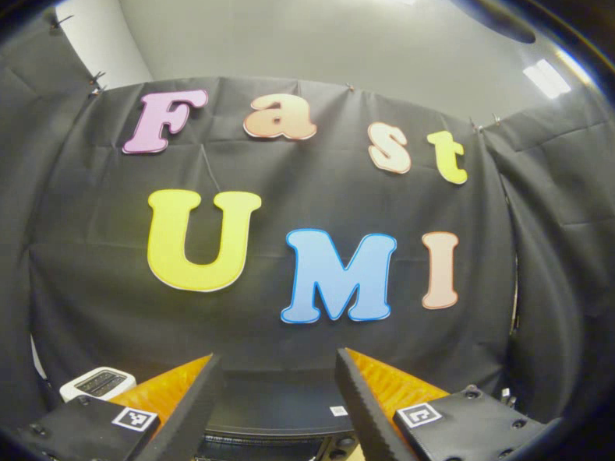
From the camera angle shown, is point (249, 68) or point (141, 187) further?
point (249, 68)

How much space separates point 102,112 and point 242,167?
730 millimetres

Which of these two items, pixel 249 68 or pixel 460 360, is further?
pixel 249 68

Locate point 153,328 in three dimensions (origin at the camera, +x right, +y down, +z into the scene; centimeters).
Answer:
(-42.8, 31.5, 55.7)

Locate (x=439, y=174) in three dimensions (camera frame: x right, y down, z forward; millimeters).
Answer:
(543, -260, 896)

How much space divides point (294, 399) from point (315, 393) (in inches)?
2.25

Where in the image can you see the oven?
(273, 424)

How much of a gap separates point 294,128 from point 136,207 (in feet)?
1.981

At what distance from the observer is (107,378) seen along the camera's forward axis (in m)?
0.352

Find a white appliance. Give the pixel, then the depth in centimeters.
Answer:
(97,383), 31.1 centimeters

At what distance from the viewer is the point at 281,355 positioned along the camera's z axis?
62.2 centimetres

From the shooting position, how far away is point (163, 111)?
728 mm

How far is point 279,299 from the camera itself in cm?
66.3

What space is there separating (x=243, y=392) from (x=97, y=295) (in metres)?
0.540

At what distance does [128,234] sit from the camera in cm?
60.3

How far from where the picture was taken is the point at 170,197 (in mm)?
657

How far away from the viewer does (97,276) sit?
1.780ft

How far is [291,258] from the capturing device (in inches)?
27.58

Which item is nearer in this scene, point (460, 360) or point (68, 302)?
point (68, 302)
